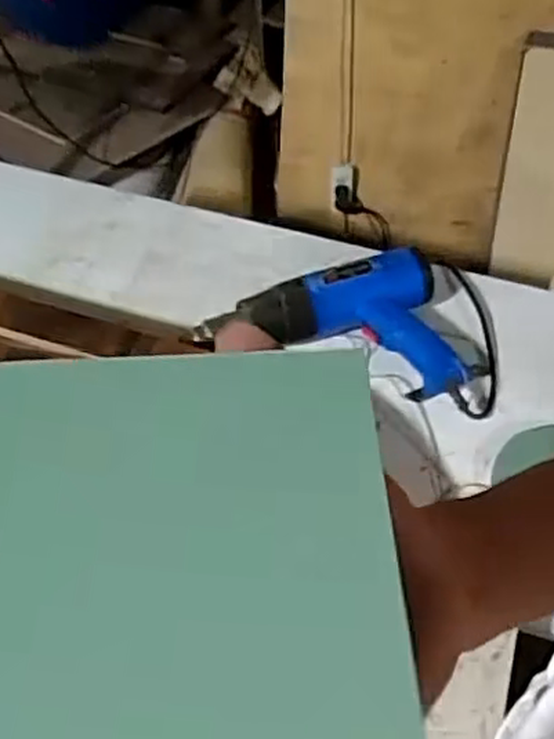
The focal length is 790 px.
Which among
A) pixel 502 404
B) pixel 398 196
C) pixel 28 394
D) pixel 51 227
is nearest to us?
pixel 28 394

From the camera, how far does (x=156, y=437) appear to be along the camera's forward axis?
246 mm

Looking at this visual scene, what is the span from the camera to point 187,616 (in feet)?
0.793

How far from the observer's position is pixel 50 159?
2049 millimetres

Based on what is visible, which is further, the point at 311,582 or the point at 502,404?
the point at 502,404

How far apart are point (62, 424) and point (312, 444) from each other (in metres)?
0.075

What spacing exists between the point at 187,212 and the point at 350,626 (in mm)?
827

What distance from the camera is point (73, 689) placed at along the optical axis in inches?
9.15

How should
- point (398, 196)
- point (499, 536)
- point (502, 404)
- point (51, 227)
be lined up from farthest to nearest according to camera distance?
point (398, 196)
point (51, 227)
point (502, 404)
point (499, 536)

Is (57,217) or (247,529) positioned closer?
(247,529)

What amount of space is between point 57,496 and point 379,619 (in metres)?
0.102

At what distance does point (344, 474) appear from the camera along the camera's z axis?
0.245 m

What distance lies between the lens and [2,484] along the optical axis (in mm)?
242

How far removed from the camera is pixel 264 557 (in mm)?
245

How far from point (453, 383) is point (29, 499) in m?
0.619

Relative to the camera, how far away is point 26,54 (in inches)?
82.47

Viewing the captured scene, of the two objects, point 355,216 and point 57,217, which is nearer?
point 57,217

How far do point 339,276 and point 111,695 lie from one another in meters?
0.650

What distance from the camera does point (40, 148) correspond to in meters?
2.041

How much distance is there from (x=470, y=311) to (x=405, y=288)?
9.9 centimetres

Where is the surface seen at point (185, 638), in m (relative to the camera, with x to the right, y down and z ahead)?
(-0.026, 0.078, 0.240)

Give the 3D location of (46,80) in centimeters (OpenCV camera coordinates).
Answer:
(-62.1, -79.0, 217.7)

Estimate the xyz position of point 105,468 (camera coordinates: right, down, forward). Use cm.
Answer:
(-5.0, 2.9, 24.5)
